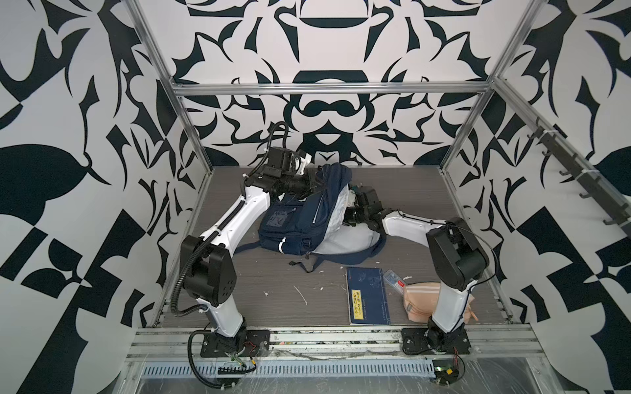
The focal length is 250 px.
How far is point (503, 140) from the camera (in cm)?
90.4
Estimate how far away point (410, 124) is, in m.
1.12
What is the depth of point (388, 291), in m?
0.86
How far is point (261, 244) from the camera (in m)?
0.94
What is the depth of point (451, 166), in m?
1.26
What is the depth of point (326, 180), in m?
0.82
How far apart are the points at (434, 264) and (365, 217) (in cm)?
26.5
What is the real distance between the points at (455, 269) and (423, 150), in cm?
84.7
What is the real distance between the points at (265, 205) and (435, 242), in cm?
38.6
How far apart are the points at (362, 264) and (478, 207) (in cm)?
57.6
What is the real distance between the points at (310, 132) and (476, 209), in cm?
79.3
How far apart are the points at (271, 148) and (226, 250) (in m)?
0.30
